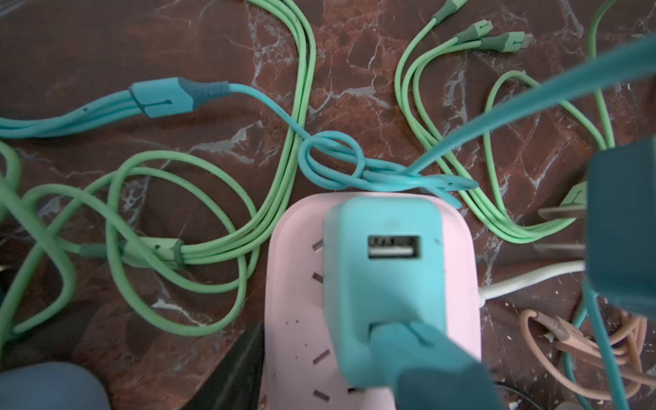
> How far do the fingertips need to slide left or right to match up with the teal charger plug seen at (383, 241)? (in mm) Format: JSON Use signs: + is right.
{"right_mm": 14}
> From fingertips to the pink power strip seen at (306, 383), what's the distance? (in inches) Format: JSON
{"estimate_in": 0.7}
